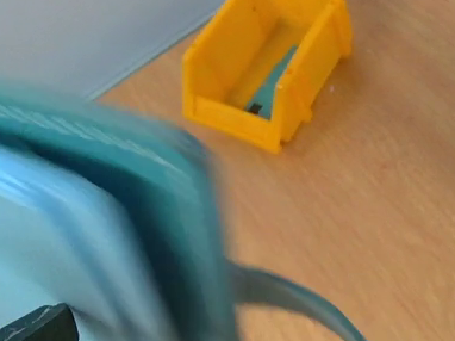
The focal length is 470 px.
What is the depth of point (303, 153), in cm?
46.2
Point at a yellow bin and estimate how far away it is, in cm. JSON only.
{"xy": [259, 63], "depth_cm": 53.3}
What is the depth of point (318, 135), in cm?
46.8
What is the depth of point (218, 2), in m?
0.667
